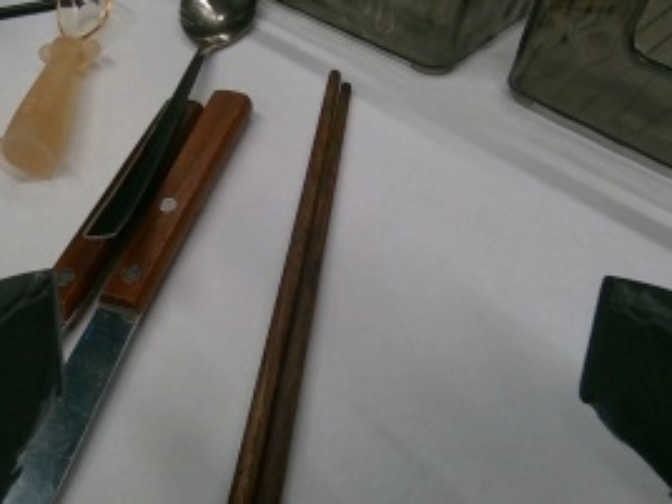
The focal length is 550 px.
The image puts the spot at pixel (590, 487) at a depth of 12.9 centimetres.
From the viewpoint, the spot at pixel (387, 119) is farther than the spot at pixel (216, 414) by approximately 7.5 centimetres.
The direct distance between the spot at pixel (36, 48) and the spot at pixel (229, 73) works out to 9.8 centimetres.
